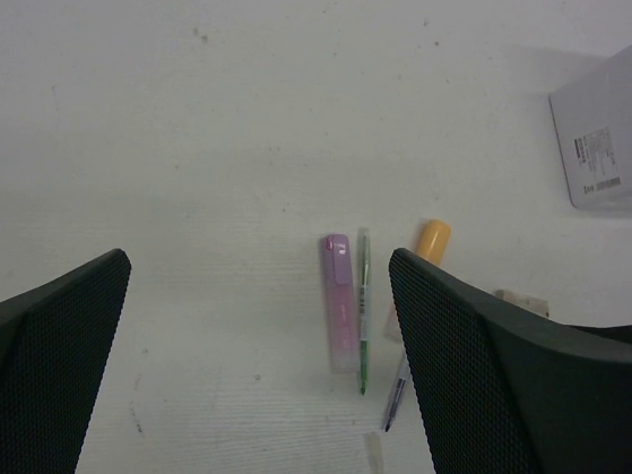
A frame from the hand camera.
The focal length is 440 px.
Q: If someone named the wrong side of the lilac highlighter at column 336, row 248 for the orange highlighter at column 436, row 231 from the camera's view, which side would the error say: right or left?
A: left
Q: If a cloth is pulled across the picture starting from the left edge, which gets covered first: the orange highlighter at column 436, row 231 or the lilac highlighter at column 336, row 248?
A: the lilac highlighter
